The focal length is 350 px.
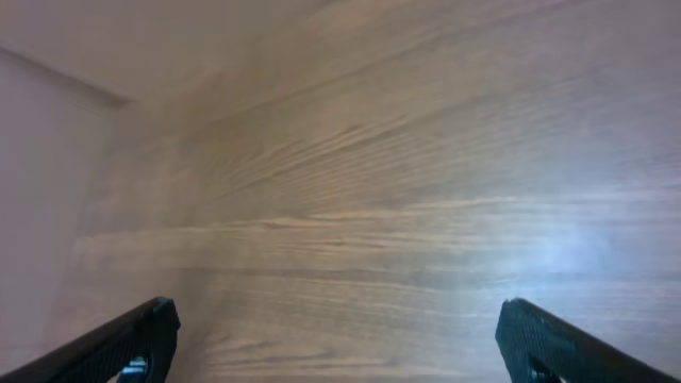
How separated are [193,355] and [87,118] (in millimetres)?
776

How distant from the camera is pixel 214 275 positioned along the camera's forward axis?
0.542m

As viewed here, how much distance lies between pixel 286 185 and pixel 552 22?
376 mm

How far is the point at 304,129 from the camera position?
0.524m

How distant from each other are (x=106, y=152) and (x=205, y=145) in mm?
471

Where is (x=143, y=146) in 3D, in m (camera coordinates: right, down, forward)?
(-0.467, -0.105, 0.824)

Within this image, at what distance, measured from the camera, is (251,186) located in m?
0.554

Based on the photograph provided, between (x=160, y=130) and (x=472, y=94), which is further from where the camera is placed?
(x=160, y=130)

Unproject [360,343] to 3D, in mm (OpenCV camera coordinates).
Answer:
(25, 167, 376)

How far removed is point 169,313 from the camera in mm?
92

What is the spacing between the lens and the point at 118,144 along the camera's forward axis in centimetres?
91.3

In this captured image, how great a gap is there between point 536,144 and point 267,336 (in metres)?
0.387

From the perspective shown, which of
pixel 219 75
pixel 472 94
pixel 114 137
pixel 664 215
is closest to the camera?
pixel 664 215

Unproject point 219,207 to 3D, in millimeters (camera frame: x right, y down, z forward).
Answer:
(-199, 30, 584)

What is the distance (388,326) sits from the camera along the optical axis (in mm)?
364

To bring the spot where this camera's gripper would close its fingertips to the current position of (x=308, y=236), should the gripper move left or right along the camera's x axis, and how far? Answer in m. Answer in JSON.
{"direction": "left", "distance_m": 0.039}

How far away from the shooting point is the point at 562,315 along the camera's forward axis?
0.284 metres

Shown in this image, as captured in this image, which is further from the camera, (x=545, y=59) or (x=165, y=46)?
(x=165, y=46)

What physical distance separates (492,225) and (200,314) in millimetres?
443

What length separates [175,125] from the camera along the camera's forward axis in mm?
764

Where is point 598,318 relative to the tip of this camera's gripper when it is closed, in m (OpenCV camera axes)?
(0.207, 0.067, 0.176)

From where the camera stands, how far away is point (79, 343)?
65mm

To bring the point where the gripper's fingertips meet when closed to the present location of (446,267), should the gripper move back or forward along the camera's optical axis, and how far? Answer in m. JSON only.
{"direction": "forward", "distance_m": 0.253}

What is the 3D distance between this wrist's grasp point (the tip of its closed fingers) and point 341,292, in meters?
0.324

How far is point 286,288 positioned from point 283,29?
0.464m

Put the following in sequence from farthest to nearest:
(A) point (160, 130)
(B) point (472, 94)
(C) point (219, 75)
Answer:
(A) point (160, 130) → (C) point (219, 75) → (B) point (472, 94)

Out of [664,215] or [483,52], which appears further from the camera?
[483,52]
